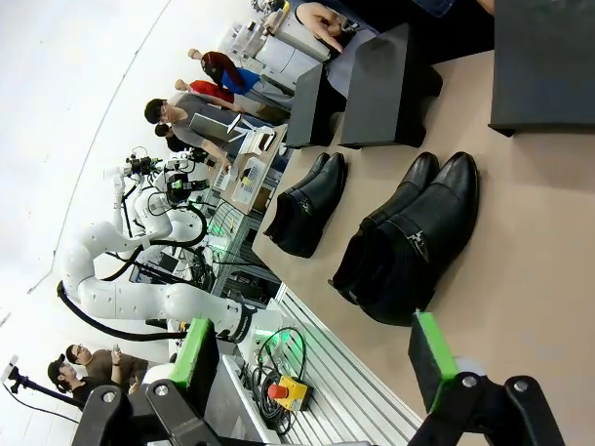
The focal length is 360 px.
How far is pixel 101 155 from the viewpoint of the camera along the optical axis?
3.098 meters

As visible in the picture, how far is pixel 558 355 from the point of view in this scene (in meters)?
0.290

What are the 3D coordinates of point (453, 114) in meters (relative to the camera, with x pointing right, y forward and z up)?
(0.288, 0.597, 0.202)

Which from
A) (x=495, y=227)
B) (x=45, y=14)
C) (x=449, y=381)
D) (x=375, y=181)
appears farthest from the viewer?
(x=45, y=14)

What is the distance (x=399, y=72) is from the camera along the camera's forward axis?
544mm

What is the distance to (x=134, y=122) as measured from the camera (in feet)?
10.227

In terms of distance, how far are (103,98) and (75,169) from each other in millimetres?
758

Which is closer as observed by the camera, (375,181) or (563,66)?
(563,66)

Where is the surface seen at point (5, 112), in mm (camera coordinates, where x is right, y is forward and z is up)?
(-2938, 2584, 1136)

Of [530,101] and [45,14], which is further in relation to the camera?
[45,14]

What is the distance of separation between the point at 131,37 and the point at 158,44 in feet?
0.960

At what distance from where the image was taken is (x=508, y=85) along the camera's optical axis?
1.255 ft

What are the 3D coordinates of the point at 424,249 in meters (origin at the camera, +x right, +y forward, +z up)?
(0.165, 0.441, -0.034)

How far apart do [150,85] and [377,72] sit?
3.118 metres

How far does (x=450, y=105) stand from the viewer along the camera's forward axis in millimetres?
610

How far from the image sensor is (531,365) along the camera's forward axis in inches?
12.64

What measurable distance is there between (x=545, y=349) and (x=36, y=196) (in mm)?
3974

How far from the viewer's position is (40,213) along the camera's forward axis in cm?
301.1

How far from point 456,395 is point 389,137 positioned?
51.6 centimetres

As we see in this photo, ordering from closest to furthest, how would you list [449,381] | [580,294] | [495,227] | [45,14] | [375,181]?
[449,381] < [580,294] < [495,227] < [375,181] < [45,14]

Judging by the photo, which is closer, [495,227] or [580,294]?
[580,294]

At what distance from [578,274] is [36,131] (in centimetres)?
393.5

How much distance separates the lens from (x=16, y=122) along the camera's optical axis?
266.4 cm
